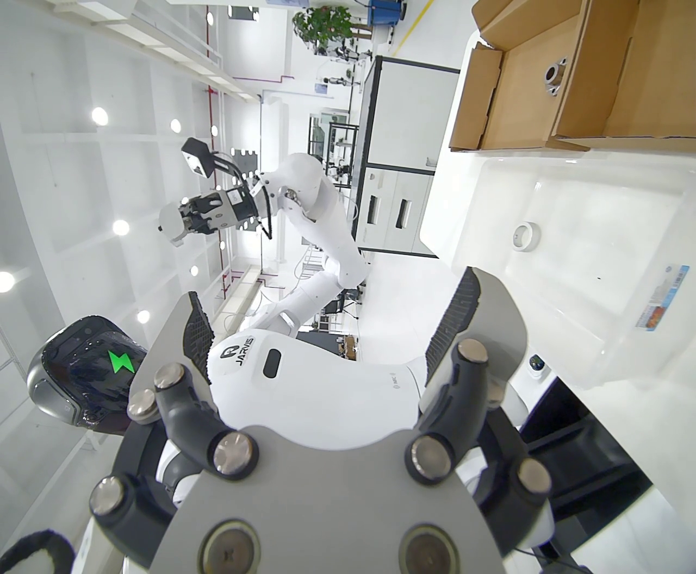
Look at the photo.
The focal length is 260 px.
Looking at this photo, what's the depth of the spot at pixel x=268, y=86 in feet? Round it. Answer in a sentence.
It's roughly 19 feet from the lens.
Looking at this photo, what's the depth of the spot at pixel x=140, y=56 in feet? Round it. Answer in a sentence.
It's roughly 13 feet from the lens.
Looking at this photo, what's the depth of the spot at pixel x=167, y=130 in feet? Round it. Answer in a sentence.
It's roughly 15 feet from the lens.
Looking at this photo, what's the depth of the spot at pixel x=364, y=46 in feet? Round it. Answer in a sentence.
It's roughly 14 feet from the lens.
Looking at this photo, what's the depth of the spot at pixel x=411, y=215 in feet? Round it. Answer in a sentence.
It's roughly 4 feet from the lens.
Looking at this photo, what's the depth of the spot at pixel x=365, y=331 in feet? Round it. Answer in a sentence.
It's roughly 16 feet from the lens.
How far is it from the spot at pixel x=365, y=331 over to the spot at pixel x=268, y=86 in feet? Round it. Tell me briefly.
Just about 19 feet.
